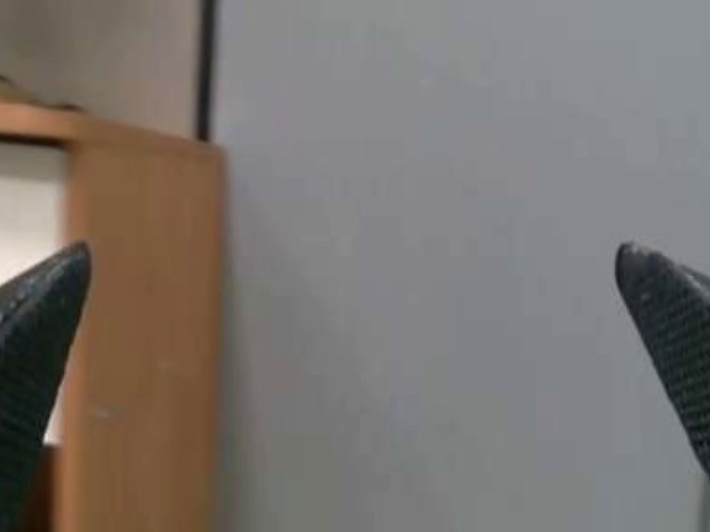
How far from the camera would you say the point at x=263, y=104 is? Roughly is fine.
59 centimeters
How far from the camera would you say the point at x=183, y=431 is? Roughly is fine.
57 centimeters
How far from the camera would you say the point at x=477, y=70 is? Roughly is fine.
56 centimeters
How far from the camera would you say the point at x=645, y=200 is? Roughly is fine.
55 centimeters
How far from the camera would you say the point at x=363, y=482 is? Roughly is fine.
63 centimeters
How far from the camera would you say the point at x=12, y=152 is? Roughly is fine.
31 centimeters
